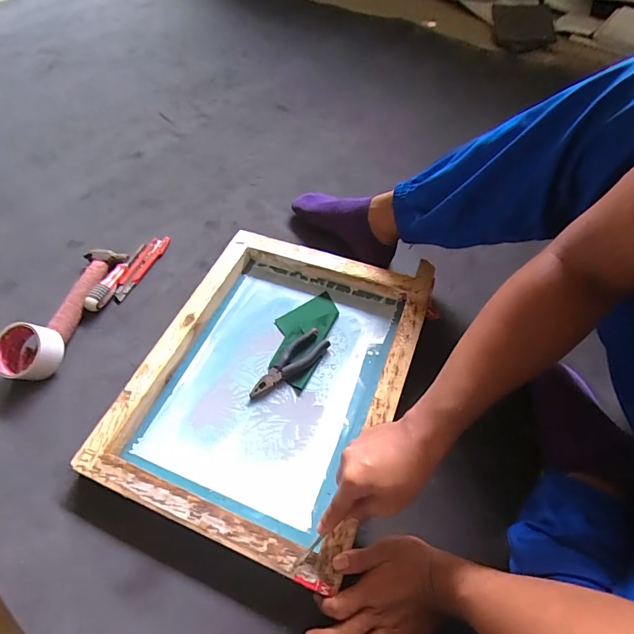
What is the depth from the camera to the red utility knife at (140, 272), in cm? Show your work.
Edges: (168, 236), (114, 299)
Actual size across the line of sight ≈ 15.6 cm
Size in the image = sqrt((168 - 114)^2 + (299 - 236)^2) = 83 px
Focal length ≈ 400 px
Distance = focal length * actual size / size in the image = 400 * 15.6 / 83 = 75.2 cm
